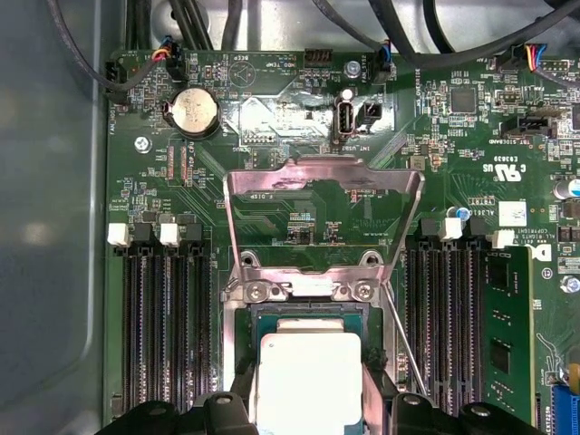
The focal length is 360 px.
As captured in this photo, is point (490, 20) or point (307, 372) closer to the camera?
point (307, 372)

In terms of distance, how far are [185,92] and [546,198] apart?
0.172 metres

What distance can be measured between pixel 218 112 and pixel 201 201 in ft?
0.133

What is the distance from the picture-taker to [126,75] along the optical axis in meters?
0.161

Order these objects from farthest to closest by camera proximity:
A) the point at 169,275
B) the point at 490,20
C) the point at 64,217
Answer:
the point at 490,20, the point at 169,275, the point at 64,217

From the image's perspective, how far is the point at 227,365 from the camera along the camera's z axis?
0.158 meters

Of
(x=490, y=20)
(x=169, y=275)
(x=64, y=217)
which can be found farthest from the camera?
(x=490, y=20)

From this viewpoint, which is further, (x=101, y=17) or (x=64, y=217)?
(x=101, y=17)

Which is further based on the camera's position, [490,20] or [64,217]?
[490,20]

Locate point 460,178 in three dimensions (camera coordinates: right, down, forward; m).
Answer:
(0.080, -0.020, 0.165)

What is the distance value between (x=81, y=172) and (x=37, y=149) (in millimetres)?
27

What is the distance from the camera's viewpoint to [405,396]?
0.350 ft

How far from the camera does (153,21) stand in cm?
18.0

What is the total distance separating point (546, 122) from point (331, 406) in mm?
153

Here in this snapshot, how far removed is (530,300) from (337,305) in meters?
0.073

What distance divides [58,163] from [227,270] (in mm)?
77

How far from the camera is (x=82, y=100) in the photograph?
14.5 cm

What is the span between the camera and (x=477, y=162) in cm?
16.6

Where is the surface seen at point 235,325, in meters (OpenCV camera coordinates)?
(-0.024, 0.045, 0.158)

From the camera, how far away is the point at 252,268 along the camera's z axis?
158mm

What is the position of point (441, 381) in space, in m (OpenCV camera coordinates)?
(0.068, 0.071, 0.159)

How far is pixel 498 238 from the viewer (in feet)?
0.472

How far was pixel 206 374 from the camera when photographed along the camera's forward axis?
0.516 ft
